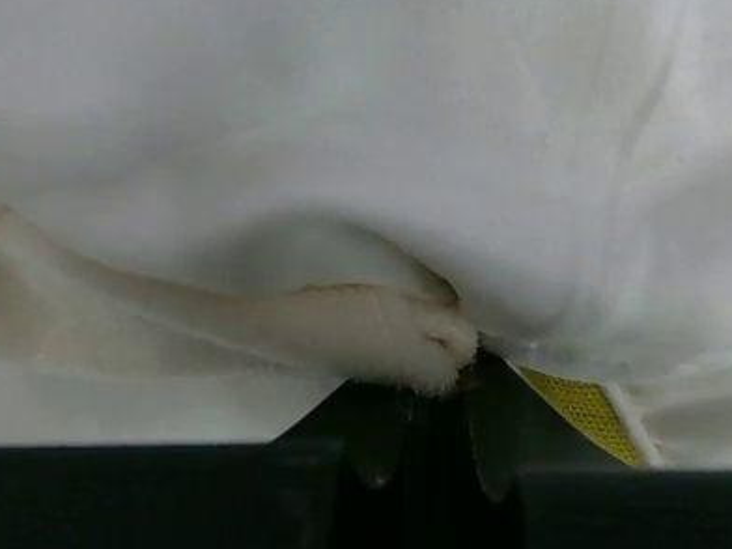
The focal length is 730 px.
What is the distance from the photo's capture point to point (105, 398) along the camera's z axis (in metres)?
0.145

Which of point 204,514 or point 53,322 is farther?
point 53,322

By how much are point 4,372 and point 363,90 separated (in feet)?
0.275

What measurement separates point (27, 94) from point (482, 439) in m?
0.095

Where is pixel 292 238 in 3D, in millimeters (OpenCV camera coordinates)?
(-12, -6, 125)

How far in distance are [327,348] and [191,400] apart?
3.8 centimetres

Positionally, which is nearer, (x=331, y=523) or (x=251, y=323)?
(x=331, y=523)

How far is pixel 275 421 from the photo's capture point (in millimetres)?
140

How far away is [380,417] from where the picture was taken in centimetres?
9.0

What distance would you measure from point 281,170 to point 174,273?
0.026 m

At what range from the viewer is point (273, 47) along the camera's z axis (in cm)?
13.1

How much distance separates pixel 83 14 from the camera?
0.124 m

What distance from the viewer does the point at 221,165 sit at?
131 millimetres

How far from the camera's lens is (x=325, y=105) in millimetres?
133

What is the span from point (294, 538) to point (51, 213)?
0.112 metres

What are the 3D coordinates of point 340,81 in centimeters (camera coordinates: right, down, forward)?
(-0.5, -3.6, 13.3)

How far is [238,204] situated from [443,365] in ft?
0.151

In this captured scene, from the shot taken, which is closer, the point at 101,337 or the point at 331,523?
the point at 331,523

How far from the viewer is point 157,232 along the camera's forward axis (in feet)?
0.428

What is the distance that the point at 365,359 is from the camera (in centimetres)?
11.6

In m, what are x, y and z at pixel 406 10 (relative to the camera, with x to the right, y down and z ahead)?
(0.007, -0.049, 0.132)
